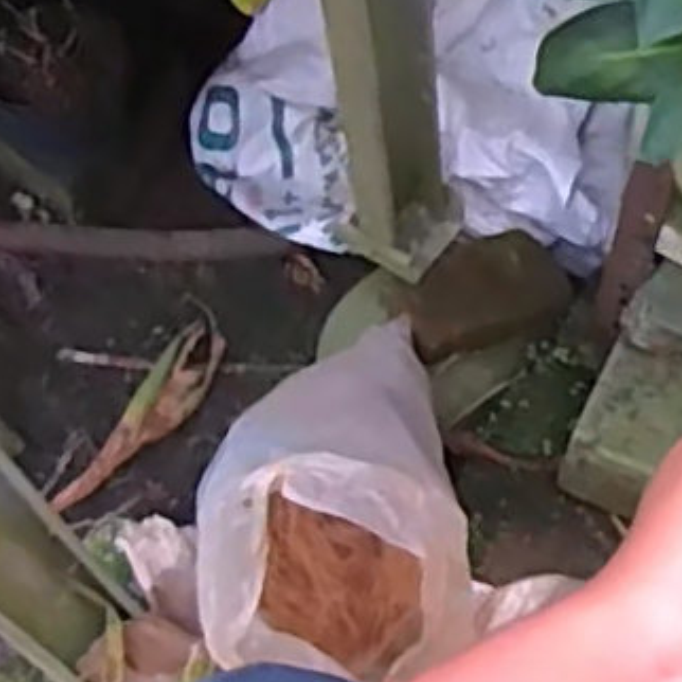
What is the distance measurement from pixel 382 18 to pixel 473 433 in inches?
14.19

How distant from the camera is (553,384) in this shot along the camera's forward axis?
1051mm

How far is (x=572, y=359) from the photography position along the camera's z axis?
41.75 inches

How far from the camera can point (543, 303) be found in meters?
1.052

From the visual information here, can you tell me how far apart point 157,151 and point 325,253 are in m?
0.225

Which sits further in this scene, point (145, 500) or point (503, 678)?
point (145, 500)

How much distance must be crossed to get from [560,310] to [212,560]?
1.494 feet

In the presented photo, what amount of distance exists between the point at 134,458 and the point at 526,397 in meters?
0.345

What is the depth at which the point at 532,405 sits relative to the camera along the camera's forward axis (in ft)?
3.434

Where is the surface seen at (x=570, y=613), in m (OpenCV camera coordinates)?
(0.071, 0.084, 0.369)

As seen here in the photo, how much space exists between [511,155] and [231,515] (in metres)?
0.497

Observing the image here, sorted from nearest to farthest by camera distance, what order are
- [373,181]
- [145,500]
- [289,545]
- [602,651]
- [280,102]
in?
[602,651] → [289,545] → [373,181] → [145,500] → [280,102]

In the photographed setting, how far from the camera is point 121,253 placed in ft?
4.066

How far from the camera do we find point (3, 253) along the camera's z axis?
1.238m

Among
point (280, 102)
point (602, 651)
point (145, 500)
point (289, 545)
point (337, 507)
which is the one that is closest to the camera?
point (602, 651)

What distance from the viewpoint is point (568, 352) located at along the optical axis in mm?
1060

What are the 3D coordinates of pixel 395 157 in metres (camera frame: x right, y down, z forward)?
(0.041, -0.138, 0.938)

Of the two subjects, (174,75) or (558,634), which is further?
(174,75)

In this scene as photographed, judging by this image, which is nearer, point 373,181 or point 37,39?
point 373,181

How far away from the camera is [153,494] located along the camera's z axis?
42.40 inches

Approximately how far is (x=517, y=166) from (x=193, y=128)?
0.370 meters

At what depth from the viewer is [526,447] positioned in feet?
3.438

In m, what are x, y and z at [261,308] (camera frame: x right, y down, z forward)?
(-0.079, -0.032, 1.229)
